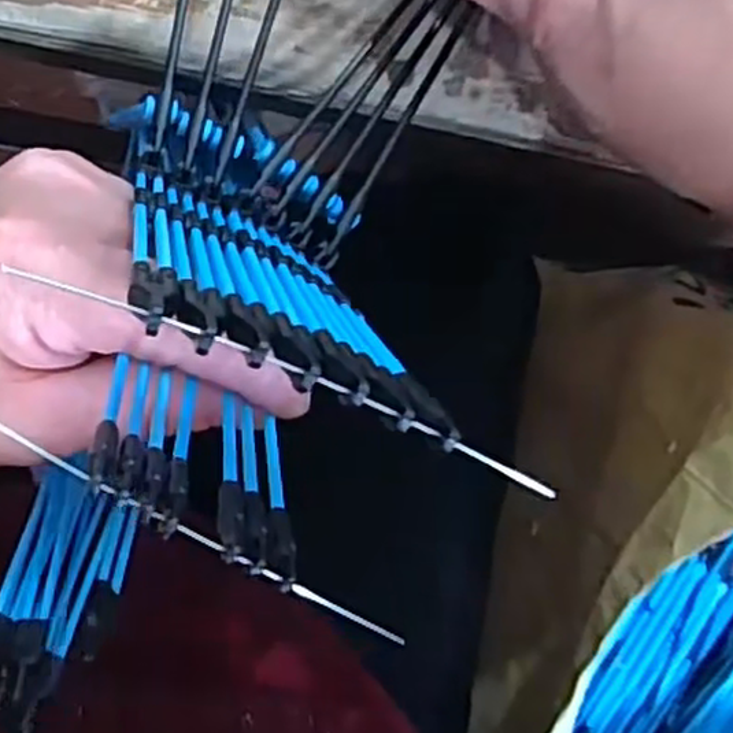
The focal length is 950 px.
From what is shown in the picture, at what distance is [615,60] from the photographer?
0.763ft

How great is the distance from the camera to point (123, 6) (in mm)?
257

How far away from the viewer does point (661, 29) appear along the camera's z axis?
0.226m

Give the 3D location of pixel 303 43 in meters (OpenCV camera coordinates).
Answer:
(-0.019, -0.097, 0.276)

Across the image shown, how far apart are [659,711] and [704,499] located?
33.4 cm

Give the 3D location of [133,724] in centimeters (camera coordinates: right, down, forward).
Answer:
(-6.1, 9.0, 24.9)

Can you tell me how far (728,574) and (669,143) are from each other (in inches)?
20.65

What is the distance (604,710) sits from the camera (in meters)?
0.698

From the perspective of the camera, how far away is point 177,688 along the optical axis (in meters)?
0.295

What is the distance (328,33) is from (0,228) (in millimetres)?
139

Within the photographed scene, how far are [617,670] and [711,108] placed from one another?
533 millimetres

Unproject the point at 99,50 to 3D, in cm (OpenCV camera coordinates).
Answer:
(-7.8, -9.3, 26.1)

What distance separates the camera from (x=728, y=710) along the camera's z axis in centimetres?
73.2

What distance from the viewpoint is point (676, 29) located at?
0.741 feet

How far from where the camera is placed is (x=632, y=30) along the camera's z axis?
8.95 inches

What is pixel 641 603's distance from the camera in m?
0.697
